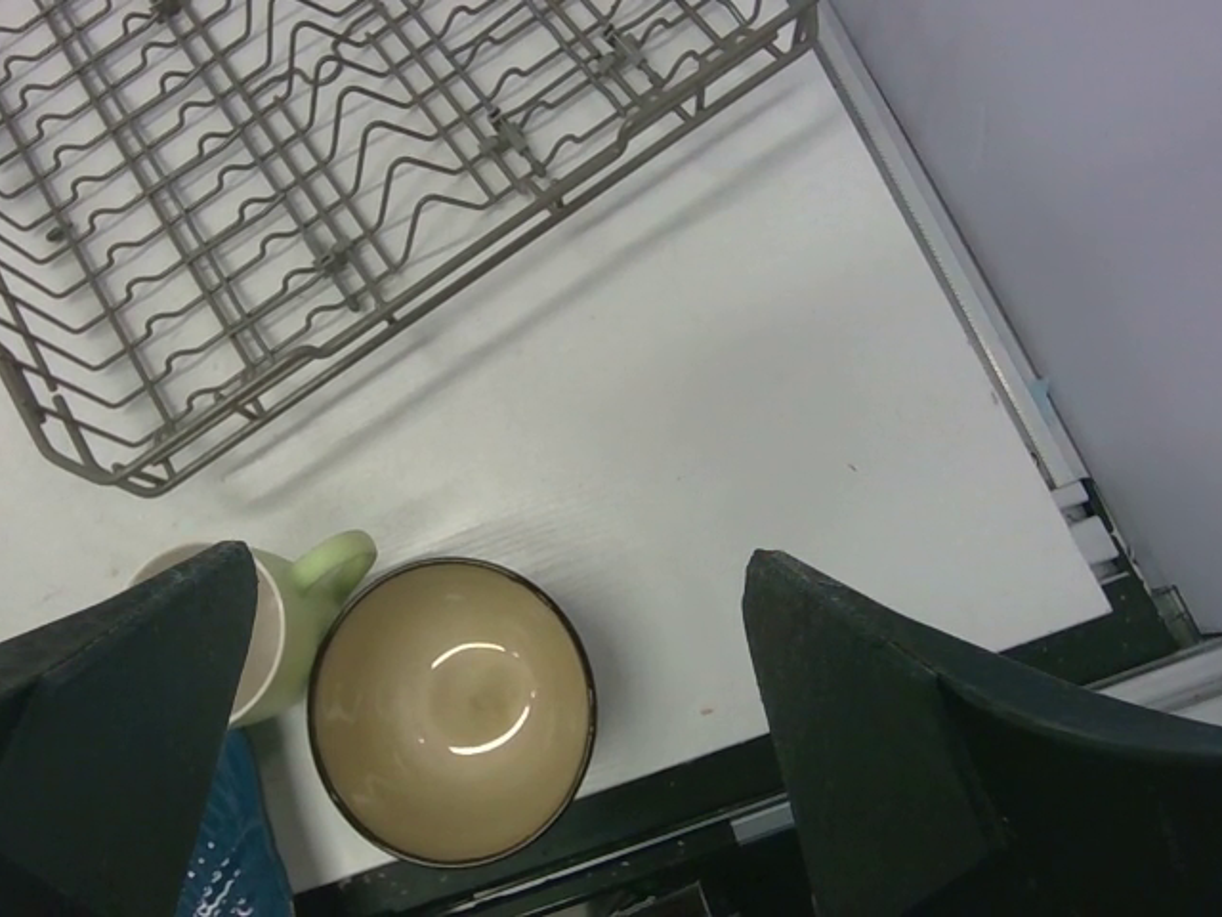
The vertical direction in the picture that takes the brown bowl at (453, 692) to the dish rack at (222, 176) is up.
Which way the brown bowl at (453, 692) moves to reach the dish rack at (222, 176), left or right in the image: left.
